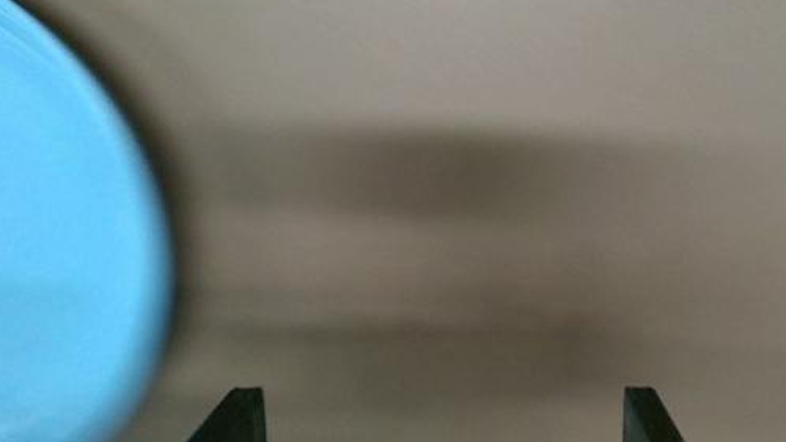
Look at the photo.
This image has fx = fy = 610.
> What three-part shift, in the hand's frame, reaches the blue plate at <73, 235>, in inches?
left: 5.1 inches, up: 1.4 inches, forward: 1.7 inches
